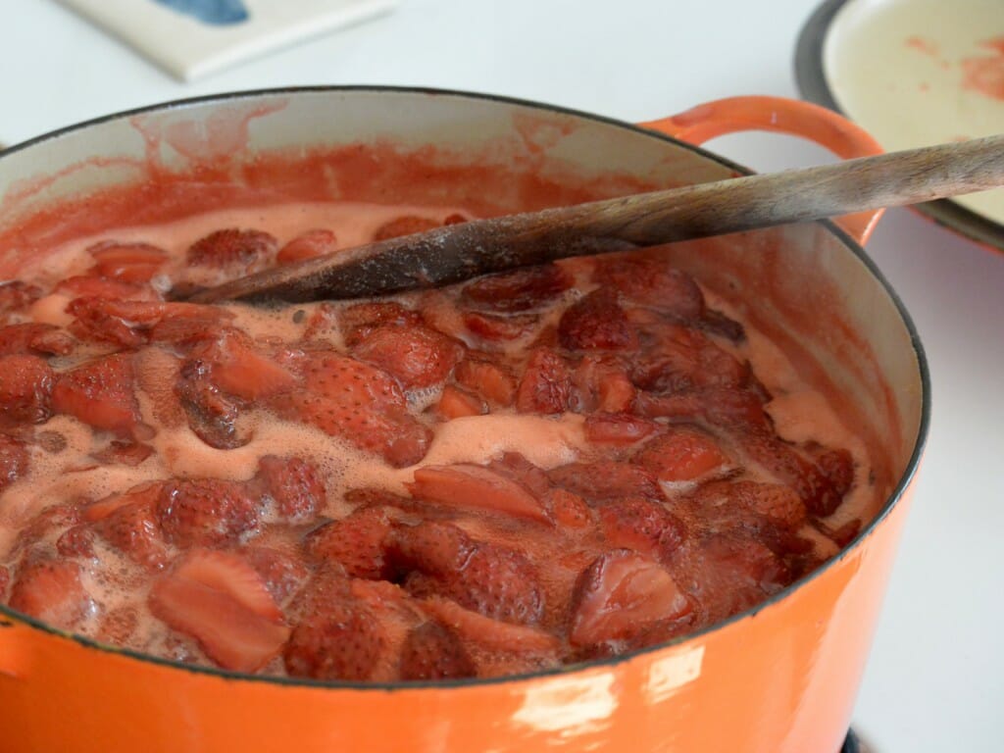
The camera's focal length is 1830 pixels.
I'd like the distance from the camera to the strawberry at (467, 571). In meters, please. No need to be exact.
about 0.43 m
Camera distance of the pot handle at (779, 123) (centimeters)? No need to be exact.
about 51 cm
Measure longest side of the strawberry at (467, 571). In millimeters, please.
about 40 mm
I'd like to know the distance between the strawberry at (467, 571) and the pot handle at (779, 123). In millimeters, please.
about 169 mm
